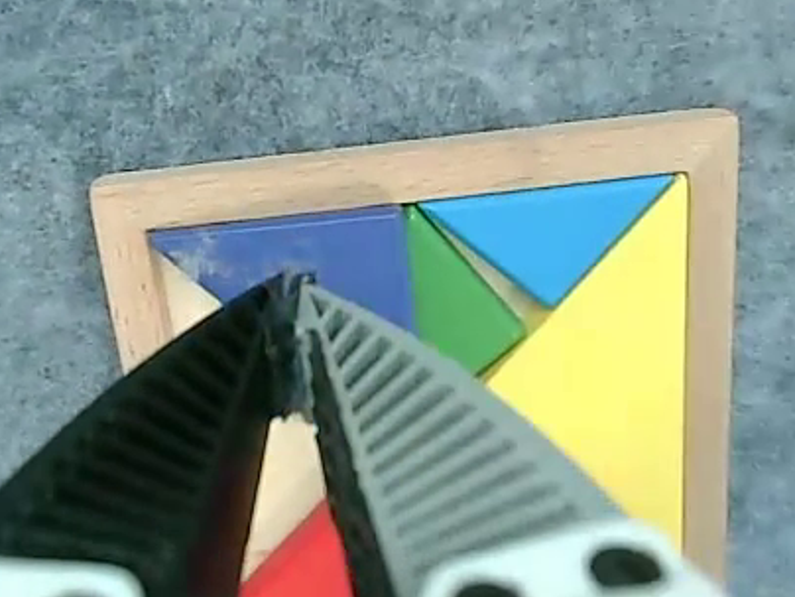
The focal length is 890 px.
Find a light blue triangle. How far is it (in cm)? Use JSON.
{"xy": [544, 235], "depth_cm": 16.8}
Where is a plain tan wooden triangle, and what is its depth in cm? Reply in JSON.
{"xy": [290, 487], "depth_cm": 19.0}
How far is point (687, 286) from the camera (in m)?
0.173
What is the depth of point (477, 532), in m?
0.081
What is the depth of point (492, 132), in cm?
16.9
